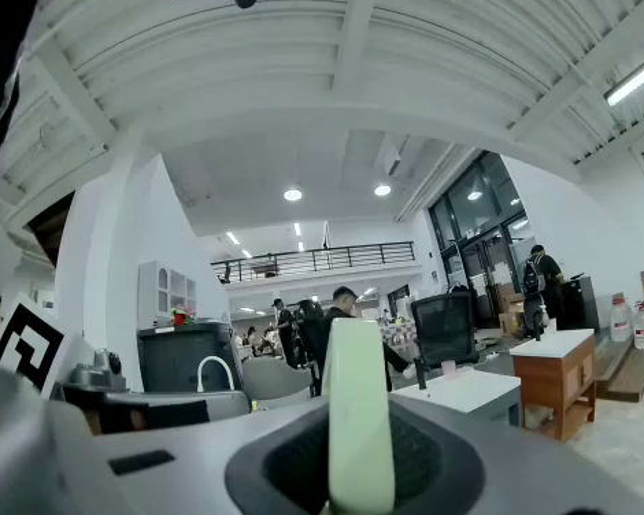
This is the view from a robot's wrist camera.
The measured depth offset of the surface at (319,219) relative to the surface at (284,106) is 6.40m.
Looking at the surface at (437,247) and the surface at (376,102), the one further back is the surface at (437,247).
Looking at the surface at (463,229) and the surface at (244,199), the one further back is the surface at (244,199).
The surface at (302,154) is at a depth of 5.59m.
